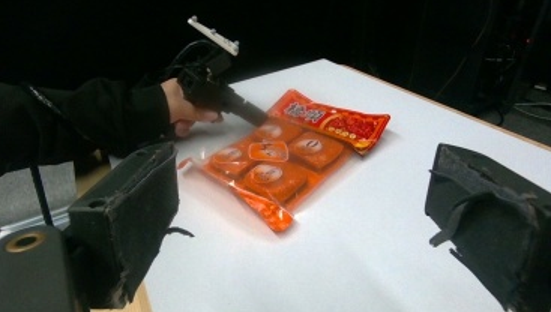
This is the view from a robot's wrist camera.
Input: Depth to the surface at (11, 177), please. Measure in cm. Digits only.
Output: 152.1
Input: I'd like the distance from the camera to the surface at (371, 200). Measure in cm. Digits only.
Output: 36.7
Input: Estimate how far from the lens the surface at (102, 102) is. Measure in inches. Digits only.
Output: 15.5
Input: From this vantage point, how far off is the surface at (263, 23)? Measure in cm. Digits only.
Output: 130.7
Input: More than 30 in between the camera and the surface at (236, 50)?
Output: Nope
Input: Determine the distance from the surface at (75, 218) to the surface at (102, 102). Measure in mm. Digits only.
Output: 384
